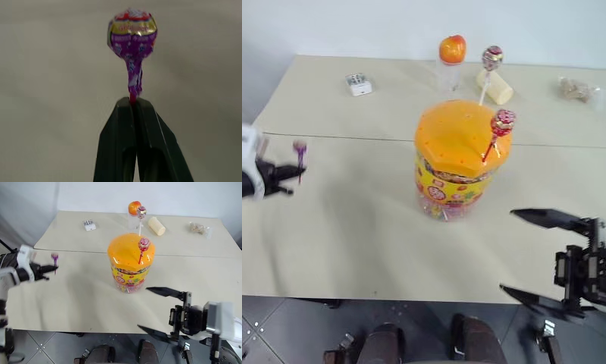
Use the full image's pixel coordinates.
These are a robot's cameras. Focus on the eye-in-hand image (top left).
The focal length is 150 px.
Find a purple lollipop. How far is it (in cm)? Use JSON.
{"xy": [132, 32], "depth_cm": 8.3}
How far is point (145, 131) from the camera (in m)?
0.064
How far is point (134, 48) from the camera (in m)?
0.085
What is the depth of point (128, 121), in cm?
6.8
